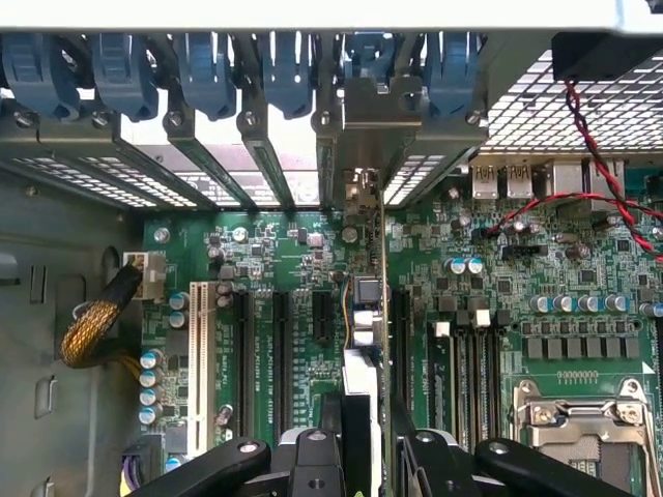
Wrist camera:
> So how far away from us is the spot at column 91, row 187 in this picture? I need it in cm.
16.2
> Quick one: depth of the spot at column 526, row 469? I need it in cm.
9.4
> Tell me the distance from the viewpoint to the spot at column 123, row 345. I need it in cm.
20.4
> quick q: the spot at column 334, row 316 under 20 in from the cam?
Yes
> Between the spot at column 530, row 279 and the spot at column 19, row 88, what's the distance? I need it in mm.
227
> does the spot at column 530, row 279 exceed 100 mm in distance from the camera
Yes
